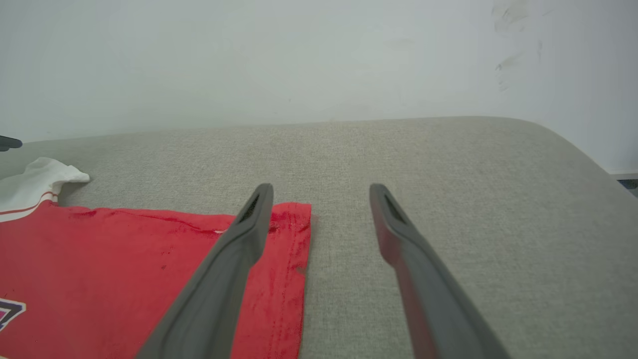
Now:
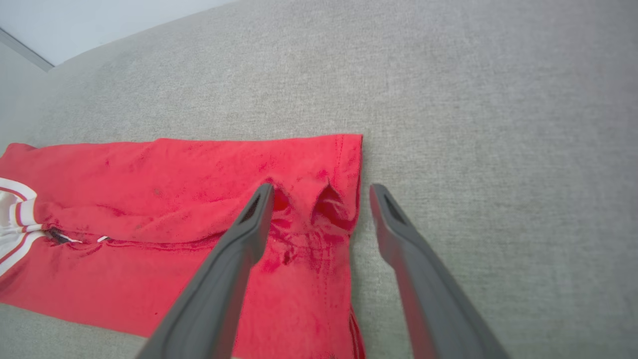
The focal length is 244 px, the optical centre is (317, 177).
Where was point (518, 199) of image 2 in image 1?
out of view
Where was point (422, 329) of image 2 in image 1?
on the gripper
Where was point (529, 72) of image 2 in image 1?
[457, 258]
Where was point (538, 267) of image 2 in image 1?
out of view
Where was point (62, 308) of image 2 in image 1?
out of view
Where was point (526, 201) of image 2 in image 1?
out of view
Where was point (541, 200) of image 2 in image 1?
out of view
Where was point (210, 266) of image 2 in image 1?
on the gripper
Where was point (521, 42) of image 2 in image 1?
[447, 223]
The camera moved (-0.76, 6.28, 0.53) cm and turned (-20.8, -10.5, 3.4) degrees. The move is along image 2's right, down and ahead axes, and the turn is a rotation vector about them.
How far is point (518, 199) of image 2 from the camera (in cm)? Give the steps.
Same point in image 1: out of view, so can't triangulate
Depth ≈ 13.3 cm
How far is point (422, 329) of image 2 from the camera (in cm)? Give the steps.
Same point in image 1: it moves with the camera, so can't triangulate
Depth ≈ 6.0 cm
